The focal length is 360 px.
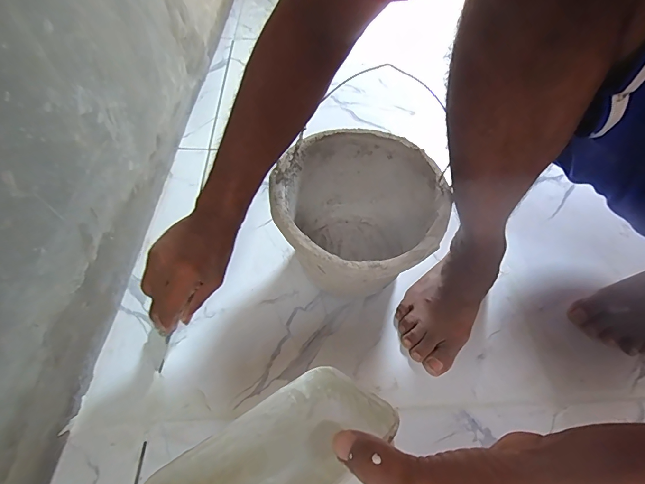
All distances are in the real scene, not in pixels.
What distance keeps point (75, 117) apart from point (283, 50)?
0.830 ft

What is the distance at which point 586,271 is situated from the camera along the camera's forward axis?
1.860 ft

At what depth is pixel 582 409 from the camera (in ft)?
1.468

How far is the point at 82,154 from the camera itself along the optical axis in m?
0.425

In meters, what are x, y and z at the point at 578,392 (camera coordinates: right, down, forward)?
(0.325, 0.191, 0.463)

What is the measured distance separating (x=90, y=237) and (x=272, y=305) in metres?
0.245

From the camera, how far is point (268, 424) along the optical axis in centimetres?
29.9

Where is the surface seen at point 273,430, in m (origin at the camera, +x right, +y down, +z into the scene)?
(-0.040, 0.155, 0.300)

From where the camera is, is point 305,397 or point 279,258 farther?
point 279,258

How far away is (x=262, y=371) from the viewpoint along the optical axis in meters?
0.469

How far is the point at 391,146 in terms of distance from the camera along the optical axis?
1.749 ft

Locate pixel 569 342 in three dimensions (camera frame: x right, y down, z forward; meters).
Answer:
(0.344, 0.140, 0.507)

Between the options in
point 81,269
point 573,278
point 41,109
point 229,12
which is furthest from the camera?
point 229,12

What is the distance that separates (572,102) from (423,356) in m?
0.328

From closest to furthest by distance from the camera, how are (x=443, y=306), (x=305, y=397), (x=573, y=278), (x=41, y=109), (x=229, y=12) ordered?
(x=305, y=397)
(x=41, y=109)
(x=443, y=306)
(x=573, y=278)
(x=229, y=12)

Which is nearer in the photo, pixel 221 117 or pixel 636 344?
pixel 636 344

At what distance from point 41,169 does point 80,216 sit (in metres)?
0.073

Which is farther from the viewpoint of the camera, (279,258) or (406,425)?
(279,258)

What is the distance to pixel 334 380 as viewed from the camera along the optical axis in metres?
0.306

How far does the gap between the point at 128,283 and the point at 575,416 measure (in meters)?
0.612

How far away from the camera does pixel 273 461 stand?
0.297 meters

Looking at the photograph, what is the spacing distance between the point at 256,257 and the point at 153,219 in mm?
192

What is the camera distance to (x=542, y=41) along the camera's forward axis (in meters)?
0.226
